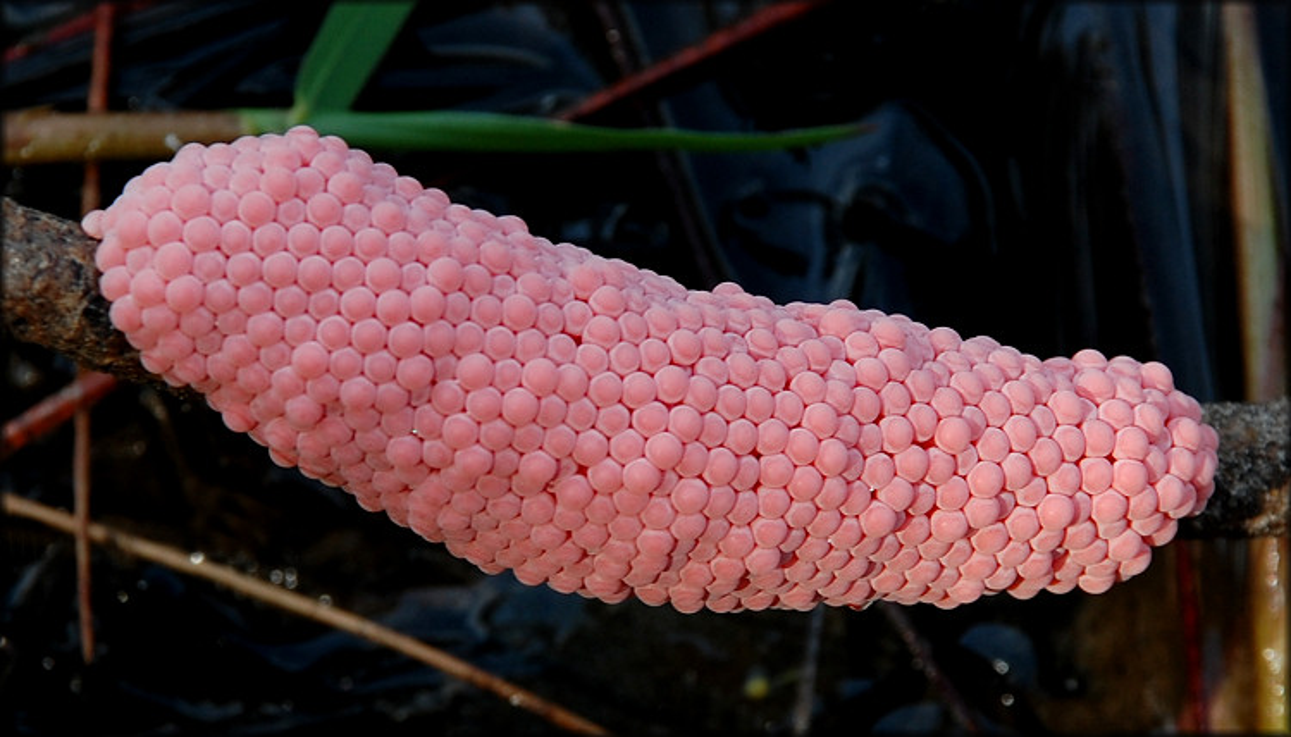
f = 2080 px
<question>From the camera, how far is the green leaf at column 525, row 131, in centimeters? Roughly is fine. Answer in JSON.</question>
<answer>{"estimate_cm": 13}</answer>
